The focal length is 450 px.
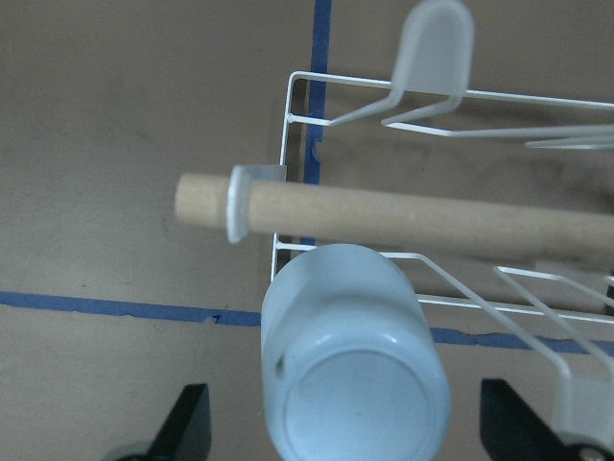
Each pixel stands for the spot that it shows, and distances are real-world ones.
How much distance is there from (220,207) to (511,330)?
24.5cm

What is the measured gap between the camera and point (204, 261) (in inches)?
11.33

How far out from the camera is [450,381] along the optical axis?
293mm

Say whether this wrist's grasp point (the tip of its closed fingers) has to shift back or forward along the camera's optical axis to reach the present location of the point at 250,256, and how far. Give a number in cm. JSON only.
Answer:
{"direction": "forward", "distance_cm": 12.6}

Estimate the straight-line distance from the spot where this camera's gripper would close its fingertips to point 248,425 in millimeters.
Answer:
169

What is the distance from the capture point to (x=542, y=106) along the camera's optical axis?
0.27m

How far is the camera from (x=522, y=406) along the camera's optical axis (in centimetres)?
12.3

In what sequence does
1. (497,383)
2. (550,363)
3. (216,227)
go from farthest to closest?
1. (550,363)
2. (497,383)
3. (216,227)

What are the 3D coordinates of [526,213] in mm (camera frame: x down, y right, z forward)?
(-4, 53, 109)

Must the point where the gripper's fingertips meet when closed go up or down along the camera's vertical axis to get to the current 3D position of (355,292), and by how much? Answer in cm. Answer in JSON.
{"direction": "up", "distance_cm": 3.7}

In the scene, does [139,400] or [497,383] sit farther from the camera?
[139,400]

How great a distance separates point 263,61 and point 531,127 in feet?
0.55

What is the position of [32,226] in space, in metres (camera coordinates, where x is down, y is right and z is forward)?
(-0.003, -0.180, 0.289)

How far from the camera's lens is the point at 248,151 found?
27.7cm

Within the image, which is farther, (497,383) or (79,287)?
(79,287)

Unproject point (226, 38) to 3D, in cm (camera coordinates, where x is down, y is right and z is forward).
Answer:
(-11.5, -4.9, 26.8)

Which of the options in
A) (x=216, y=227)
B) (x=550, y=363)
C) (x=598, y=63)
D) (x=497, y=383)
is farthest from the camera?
(x=550, y=363)

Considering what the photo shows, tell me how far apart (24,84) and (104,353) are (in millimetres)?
180

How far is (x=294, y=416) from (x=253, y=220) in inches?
2.44

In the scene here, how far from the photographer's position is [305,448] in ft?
0.43

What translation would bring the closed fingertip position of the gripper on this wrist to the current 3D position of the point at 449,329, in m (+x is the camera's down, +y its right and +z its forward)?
(0.006, 0.079, 0.128)

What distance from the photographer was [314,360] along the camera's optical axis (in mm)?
129

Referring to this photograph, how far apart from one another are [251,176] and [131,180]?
19.8cm

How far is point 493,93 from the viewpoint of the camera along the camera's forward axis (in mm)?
263

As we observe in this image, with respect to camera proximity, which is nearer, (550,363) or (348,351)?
(348,351)

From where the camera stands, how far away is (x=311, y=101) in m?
0.27

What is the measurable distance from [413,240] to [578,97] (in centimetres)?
22.1
